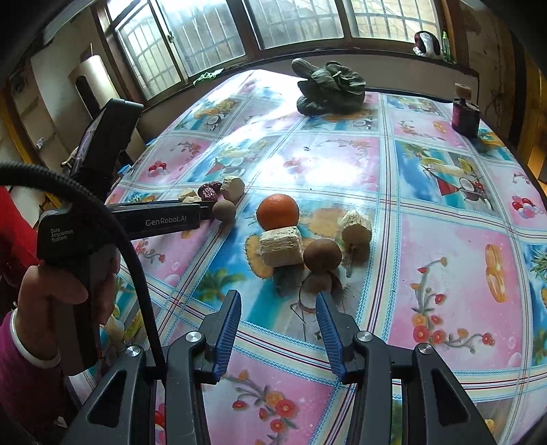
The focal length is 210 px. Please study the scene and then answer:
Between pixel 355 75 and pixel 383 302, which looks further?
pixel 355 75

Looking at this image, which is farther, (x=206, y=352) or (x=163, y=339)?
(x=163, y=339)

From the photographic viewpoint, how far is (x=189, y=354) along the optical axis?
6.7 centimetres

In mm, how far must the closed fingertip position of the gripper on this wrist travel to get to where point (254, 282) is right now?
35

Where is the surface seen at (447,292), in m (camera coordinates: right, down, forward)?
(0.121, 0.034, 0.110)

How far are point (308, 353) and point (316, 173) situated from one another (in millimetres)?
180

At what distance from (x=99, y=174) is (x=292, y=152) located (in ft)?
0.748

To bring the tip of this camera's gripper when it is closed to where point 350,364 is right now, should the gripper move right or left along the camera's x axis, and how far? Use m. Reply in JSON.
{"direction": "right", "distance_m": 0.027}

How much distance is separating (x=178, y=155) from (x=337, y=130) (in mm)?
297

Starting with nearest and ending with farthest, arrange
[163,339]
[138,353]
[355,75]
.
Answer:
[138,353] → [163,339] → [355,75]

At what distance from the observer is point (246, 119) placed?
38.3cm

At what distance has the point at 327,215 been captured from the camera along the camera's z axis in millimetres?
181

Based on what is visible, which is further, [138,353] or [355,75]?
[355,75]

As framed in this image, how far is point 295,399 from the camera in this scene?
3.94 inches

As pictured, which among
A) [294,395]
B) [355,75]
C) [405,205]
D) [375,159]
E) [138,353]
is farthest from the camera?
[355,75]

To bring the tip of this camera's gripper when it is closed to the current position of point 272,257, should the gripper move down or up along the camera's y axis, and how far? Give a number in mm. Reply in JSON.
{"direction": "up", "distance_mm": 27}

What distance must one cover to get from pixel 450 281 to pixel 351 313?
0.266ft

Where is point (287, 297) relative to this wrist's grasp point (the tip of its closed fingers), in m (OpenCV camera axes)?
(0.008, 0.001, 0.016)

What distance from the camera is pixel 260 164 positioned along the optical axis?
26.1 cm

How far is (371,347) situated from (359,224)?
91 mm

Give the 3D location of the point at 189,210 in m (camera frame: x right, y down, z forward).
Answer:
(-0.064, -0.025, 0.146)

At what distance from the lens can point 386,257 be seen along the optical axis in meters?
0.141

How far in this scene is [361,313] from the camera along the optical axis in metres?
0.123

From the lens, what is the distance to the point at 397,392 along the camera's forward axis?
8.5cm

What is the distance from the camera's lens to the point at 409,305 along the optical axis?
0.115 meters

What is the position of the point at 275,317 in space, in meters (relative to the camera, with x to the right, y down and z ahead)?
(0.000, 0.050, 0.138)

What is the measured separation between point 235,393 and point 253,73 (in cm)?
65.7
